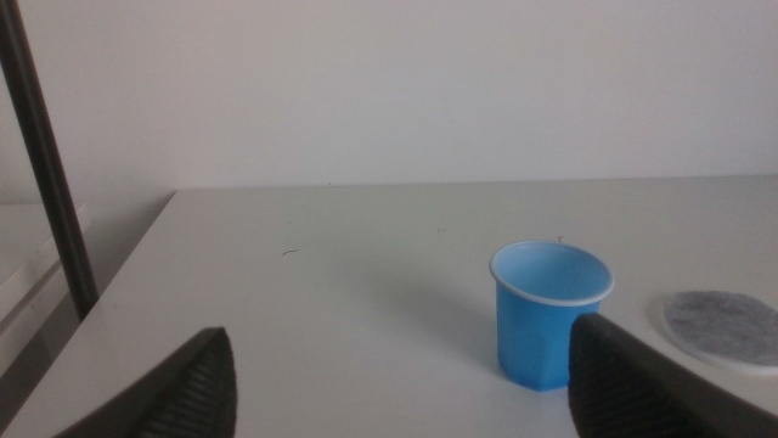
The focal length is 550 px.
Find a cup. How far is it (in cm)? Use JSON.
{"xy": [550, 313], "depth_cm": 30.9}
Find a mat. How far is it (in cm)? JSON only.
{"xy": [725, 327], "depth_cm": 39.1}
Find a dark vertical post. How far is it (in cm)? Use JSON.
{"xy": [45, 170], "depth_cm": 38.8}
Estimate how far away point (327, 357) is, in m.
0.37
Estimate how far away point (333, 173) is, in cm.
63.5
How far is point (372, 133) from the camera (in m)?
0.61
